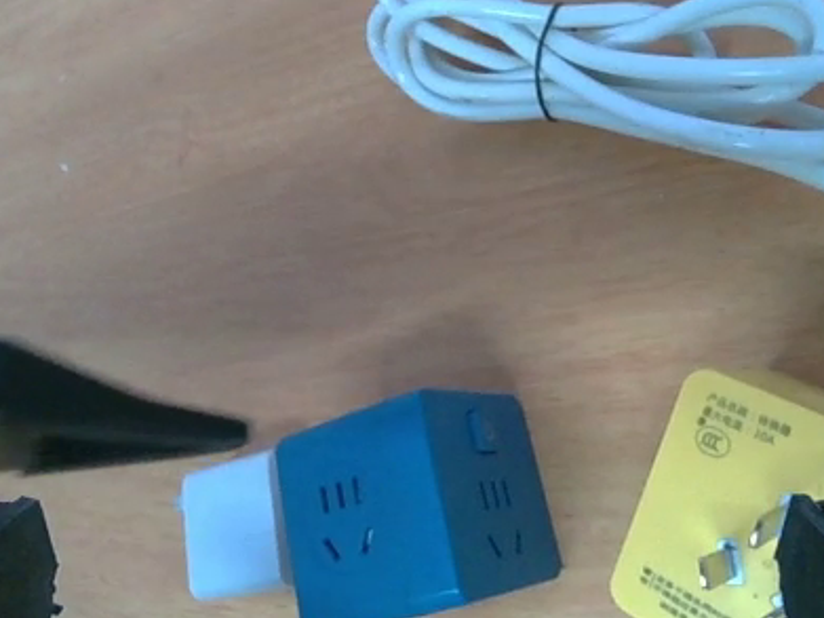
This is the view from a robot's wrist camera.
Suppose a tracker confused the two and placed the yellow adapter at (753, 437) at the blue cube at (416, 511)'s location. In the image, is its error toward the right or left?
left
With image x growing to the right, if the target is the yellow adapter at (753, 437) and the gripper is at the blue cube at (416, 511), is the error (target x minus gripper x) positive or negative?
positive
